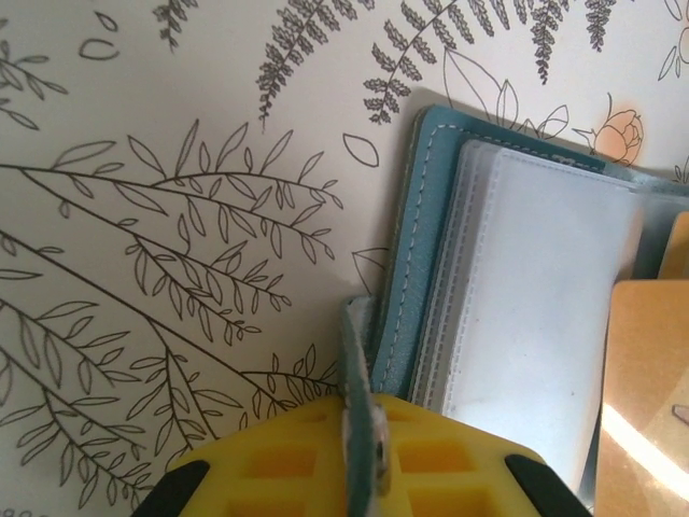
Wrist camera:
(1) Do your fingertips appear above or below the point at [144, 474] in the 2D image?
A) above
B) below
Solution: A
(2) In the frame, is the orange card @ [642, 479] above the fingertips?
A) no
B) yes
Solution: A
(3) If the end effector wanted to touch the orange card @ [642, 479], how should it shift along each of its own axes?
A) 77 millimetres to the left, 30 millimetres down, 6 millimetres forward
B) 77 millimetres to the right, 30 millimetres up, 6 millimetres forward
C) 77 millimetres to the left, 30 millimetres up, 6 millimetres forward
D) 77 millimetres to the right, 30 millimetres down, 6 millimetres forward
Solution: D
